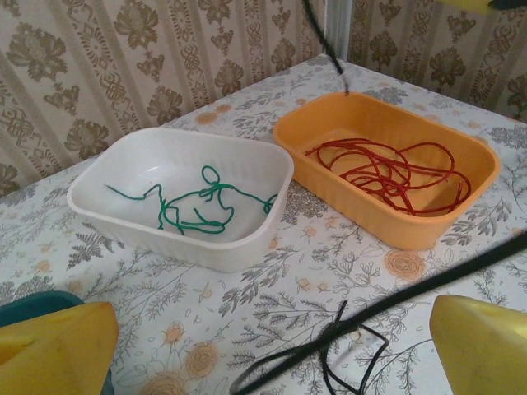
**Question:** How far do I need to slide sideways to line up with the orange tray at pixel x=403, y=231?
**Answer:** Just about 5.2 inches right.

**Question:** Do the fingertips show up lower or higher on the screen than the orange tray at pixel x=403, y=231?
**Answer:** The fingertips are lower in the shot.

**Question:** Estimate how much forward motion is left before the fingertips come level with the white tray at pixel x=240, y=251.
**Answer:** 7.0 inches more.

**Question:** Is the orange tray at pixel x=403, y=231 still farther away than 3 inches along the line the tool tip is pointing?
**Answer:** yes

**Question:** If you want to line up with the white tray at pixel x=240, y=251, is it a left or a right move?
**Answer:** Going by the photo, left.

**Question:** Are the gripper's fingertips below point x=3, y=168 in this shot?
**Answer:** Yes.

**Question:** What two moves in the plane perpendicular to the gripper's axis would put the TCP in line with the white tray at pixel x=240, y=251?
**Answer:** Move 1.1 inches left and 4.1 inches down.

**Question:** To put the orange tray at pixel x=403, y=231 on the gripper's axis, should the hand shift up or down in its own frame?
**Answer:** Go down.

